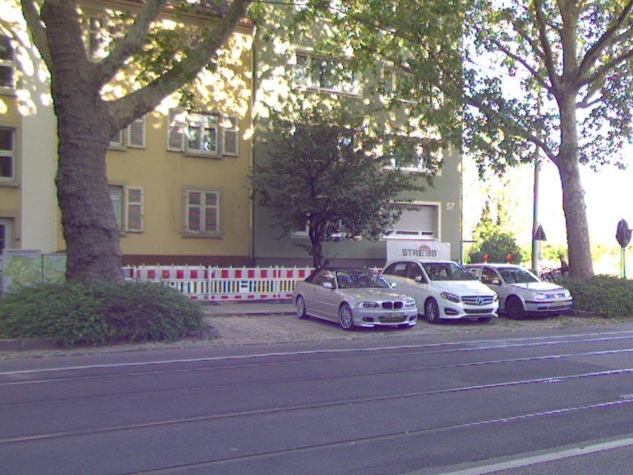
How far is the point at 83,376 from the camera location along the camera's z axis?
28.8ft

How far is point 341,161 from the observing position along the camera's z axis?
25.3m

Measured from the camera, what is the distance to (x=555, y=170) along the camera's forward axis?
72.8 feet

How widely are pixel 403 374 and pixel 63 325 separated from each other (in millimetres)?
7363

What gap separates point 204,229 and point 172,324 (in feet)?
46.7

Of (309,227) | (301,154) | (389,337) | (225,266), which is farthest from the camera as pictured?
(309,227)

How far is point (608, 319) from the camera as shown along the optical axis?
55.9 feet

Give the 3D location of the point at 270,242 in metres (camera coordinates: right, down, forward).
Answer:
(-1.75, 0.18, 28.66)

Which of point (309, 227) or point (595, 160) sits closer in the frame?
point (595, 160)

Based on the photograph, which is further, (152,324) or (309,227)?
(309,227)

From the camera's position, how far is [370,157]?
28.3 meters

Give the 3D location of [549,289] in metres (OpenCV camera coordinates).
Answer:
(6.27, 1.34, 18.33)

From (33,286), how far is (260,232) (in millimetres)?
14108

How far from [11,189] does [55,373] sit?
17.9 m

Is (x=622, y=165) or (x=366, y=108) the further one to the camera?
(x=366, y=108)

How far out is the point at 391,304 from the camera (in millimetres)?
15828

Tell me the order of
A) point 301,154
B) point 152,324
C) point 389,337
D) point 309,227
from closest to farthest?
1. point 389,337
2. point 152,324
3. point 301,154
4. point 309,227

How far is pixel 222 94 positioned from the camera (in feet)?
93.6

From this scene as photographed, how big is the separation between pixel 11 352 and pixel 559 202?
16062 mm

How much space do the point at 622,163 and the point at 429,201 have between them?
9680 millimetres

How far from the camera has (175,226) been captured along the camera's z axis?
2767cm

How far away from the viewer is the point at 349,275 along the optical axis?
19083 millimetres

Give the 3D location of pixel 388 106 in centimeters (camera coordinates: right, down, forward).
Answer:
(318, -546, 3093)
